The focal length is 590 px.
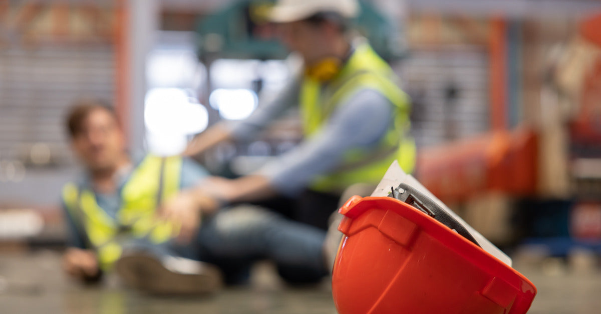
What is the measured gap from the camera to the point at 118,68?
795 centimetres

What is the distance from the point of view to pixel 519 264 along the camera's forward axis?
14.3ft

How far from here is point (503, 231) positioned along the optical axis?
15.6 feet

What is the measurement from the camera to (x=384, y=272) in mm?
749

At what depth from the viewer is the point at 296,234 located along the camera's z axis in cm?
209

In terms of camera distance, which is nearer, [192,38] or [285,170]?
[285,170]

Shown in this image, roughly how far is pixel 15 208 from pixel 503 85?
287 inches

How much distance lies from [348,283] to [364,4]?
13.1 feet

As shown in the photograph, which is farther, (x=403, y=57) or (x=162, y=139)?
(x=162, y=139)

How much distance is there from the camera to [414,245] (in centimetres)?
73

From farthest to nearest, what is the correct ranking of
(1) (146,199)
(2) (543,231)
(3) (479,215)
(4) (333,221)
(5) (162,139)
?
(5) (162,139) → (3) (479,215) → (2) (543,231) → (1) (146,199) → (4) (333,221)

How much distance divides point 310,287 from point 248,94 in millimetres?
6301

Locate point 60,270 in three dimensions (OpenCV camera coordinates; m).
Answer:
(-1.36, 0.65, 3.38)

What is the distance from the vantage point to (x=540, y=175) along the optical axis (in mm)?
4547

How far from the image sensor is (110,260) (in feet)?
7.93

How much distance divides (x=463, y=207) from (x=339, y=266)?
5.56 meters

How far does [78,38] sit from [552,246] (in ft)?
21.6

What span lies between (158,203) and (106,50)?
633 cm

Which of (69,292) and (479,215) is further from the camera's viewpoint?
(479,215)

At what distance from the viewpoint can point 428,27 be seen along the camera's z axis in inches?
383

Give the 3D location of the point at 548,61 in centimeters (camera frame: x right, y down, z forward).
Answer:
(202, -78, 485)

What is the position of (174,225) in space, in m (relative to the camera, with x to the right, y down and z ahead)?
(-0.44, 0.24, 2.06)

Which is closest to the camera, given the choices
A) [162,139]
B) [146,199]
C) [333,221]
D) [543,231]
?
[333,221]
